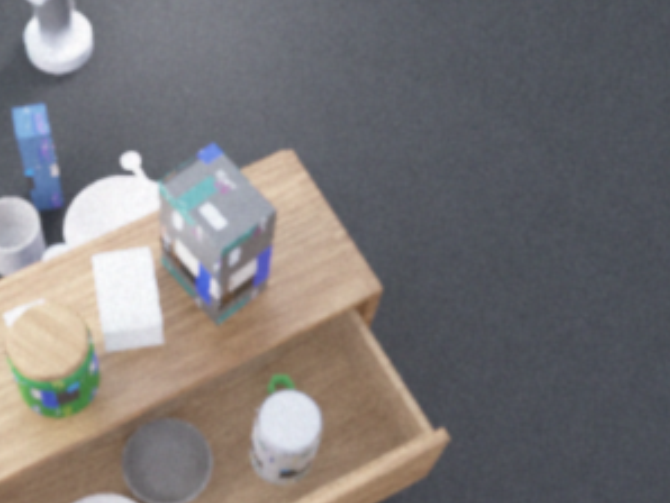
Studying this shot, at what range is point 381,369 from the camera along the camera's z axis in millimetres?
1228

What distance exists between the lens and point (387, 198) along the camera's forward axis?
1.62m

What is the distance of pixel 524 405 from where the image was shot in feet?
4.96

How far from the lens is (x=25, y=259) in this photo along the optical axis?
1476mm

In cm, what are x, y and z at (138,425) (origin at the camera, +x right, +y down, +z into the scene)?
(-21.1, 18.7, 125.9)

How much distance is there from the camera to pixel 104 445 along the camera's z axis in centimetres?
125.6

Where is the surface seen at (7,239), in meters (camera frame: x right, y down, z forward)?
(-0.432, -0.016, 1.527)

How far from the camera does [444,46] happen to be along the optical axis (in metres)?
1.74

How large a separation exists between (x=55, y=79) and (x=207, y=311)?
635 millimetres

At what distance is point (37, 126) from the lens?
1.40 metres

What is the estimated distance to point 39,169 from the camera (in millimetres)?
1463

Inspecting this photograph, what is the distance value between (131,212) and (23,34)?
0.34m

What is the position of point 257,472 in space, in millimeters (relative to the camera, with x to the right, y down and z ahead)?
(-83, 234, 1258)

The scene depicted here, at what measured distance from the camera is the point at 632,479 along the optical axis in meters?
1.48
